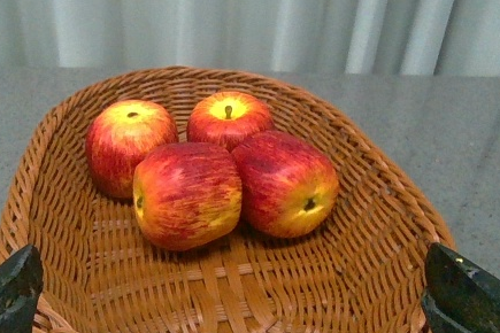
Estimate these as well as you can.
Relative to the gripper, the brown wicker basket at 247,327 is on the right.
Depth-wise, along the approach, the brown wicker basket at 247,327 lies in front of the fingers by 92 mm.
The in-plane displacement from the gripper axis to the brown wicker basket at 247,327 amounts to 26 mm right and 138 mm down.
